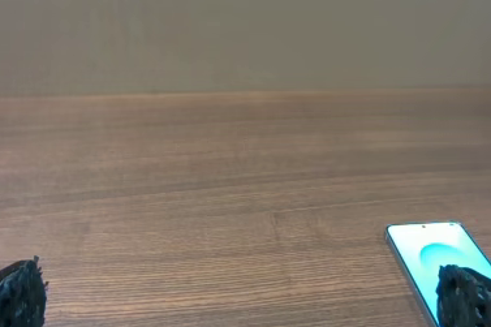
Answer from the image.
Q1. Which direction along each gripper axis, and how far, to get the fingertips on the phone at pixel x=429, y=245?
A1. 15 centimeters right, 16 centimeters down, 20 centimeters forward.

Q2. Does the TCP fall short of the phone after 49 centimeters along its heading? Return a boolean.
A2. False

